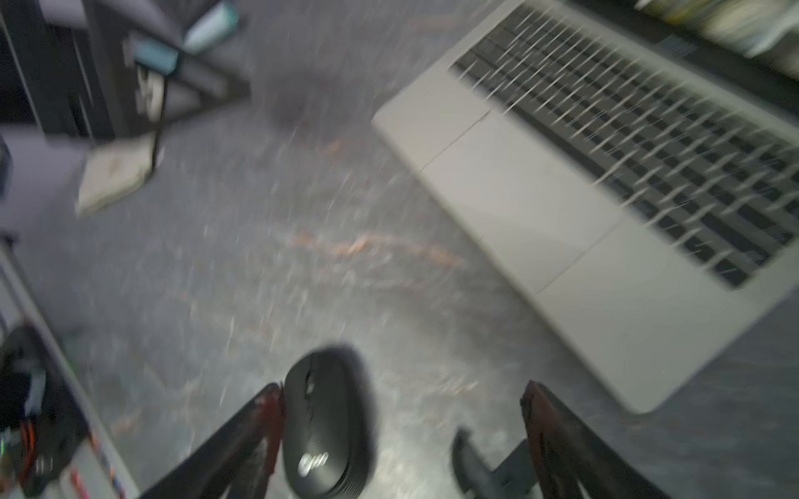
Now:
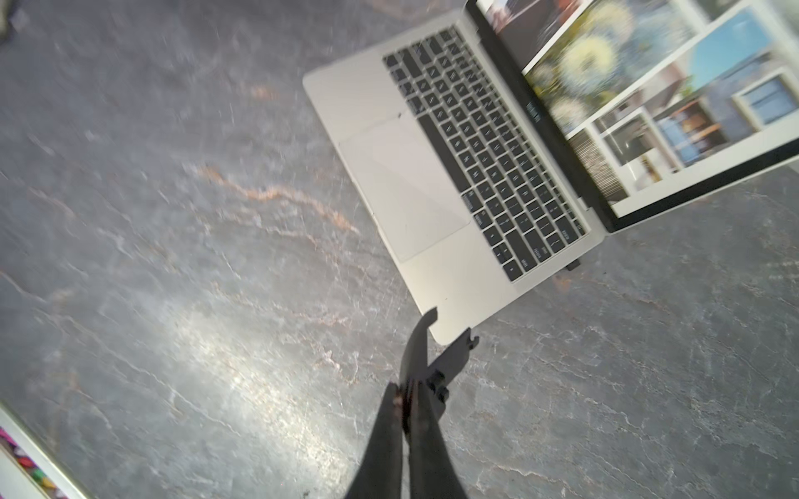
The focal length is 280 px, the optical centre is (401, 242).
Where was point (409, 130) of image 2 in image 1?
[501, 129]
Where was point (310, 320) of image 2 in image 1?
[430, 390]
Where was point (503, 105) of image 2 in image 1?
[625, 56]
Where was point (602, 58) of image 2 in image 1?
out of view
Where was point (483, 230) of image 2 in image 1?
[649, 223]
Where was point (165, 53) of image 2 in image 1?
[254, 143]
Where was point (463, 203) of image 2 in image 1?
[603, 195]
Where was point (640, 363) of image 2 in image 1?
out of view
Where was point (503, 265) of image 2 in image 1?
[707, 266]
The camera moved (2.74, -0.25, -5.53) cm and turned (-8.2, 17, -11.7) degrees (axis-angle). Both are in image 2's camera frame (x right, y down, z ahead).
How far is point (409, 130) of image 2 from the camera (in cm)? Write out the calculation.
Same point in image 1: (501, 129)
Lens distortion: small
Without the rotation = (501, 129) rotated by (8.2, -17, 11.7) degrees = (442, 104)
Disparity in x = 442 - 409 = 33 px
Pixels from centre = 442 - 401 = 41 px
Depth = (focal length * move right - pixels from centre * move ahead) / disparity = (280 * 2.74 - 41 * (-5.53)) / 33 = (767.2 - (-226.73)) / 33 = 993.93 / 33 = 30.1 cm
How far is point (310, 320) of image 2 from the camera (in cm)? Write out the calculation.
Same point in image 1: (430, 390)
Lens distortion: small, but non-square pixels can throw off triangulation
Depth ≈ 26.9 cm
